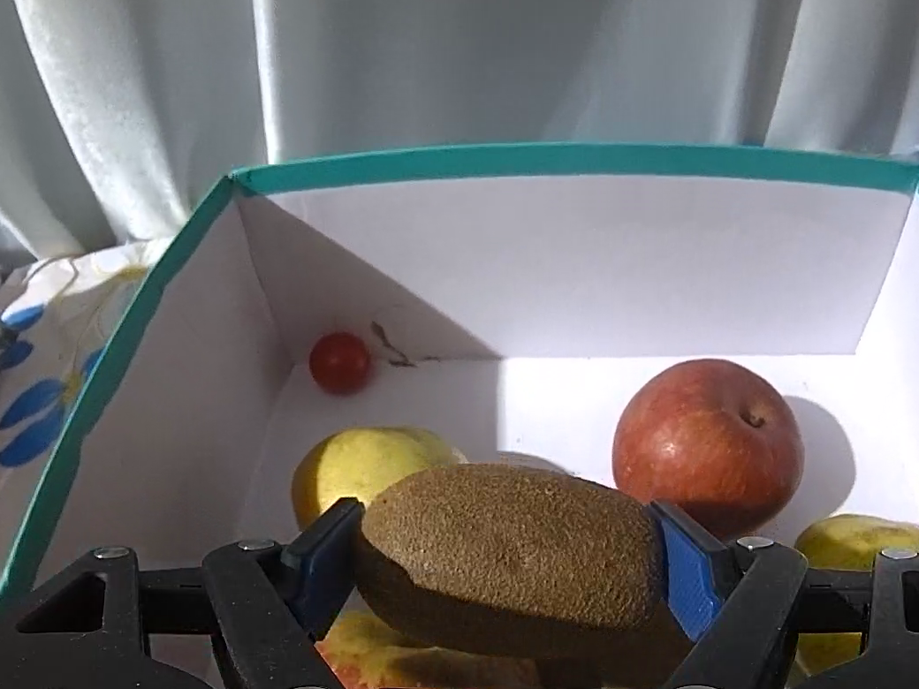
Q: Tell me the actual length of the kiwi near <478, 556>.
A: roughly 6.0 centimeters
Q: Of the two, the kiwi near <478, 556> and the yellow-green fruit near <355, 464>, which one is farther back?
A: the yellow-green fruit
